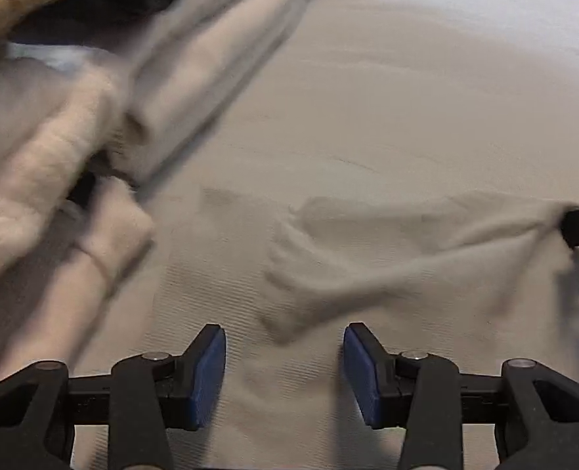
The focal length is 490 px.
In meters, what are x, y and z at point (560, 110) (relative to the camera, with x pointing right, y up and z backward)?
(0.207, 0.093, -0.325)

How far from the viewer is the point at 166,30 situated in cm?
21.7

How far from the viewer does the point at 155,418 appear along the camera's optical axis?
7.9cm

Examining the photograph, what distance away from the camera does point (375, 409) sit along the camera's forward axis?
100 millimetres

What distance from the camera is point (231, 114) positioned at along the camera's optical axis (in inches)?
11.87

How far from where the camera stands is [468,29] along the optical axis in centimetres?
42.7

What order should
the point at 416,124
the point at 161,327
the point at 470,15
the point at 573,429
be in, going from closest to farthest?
1. the point at 573,429
2. the point at 161,327
3. the point at 416,124
4. the point at 470,15

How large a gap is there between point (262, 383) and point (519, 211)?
0.16 m

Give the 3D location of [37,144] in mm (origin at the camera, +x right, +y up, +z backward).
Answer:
(-85, 30, -148)

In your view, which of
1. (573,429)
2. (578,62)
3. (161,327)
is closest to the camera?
(573,429)

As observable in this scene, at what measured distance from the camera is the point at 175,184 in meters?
0.25

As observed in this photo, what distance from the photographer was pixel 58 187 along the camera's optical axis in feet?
0.52

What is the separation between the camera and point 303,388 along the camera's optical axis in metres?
0.17

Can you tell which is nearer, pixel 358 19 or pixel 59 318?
pixel 59 318

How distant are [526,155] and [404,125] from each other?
8.1cm

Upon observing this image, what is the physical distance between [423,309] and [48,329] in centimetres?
14.4

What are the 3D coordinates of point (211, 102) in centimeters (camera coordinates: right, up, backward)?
(-4.6, 7.9, -28.2)

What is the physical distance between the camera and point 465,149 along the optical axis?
281 millimetres

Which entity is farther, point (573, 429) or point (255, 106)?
point (255, 106)

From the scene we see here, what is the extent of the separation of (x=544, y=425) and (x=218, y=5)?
0.923 ft

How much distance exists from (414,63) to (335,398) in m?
0.28

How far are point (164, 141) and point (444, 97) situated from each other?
200 mm

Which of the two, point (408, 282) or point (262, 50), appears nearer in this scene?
point (408, 282)
